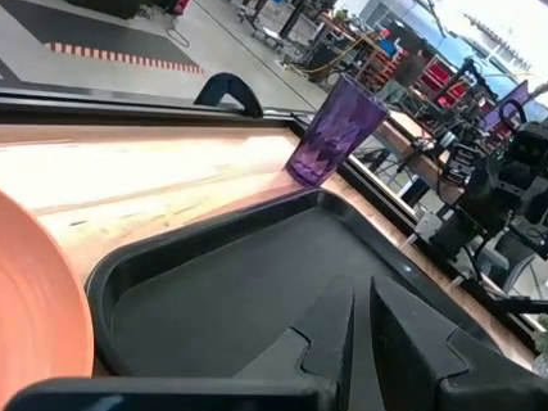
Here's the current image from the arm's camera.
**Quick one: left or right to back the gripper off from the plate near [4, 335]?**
right

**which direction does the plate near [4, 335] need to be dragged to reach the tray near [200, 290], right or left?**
right

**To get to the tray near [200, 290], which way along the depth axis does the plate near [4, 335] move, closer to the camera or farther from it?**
farther

